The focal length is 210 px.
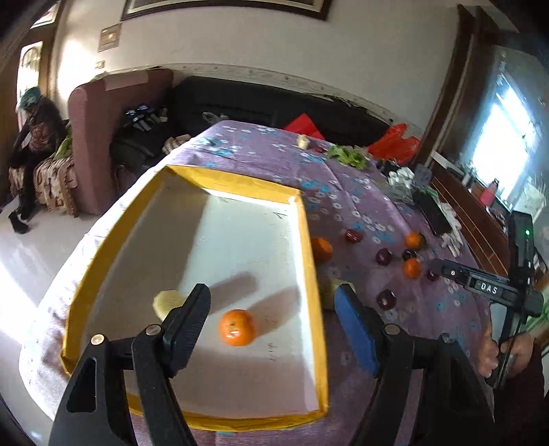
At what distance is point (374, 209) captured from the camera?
44.2 centimetres

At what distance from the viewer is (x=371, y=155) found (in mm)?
1189

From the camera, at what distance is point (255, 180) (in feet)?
1.06

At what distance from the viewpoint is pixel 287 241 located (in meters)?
0.30

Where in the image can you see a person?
[33, 137]

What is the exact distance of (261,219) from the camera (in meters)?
0.32

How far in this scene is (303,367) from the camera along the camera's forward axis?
17.3 cm

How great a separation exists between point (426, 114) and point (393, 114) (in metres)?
0.41

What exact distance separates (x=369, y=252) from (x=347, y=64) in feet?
5.64

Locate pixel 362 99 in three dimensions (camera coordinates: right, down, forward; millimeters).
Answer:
(744, -1103, 1407)

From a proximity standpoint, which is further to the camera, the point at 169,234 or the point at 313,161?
the point at 313,161

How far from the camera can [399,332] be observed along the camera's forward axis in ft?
0.23

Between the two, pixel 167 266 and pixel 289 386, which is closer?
pixel 289 386

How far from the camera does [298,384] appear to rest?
0.524 feet

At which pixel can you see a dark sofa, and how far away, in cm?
(274, 102), 132.3 cm

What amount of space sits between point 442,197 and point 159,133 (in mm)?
1887

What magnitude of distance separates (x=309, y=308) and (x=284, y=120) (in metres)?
1.46

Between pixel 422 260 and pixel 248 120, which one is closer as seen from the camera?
pixel 422 260

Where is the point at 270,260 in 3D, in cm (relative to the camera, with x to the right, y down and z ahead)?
(-0.3, 3.8, 26.6)
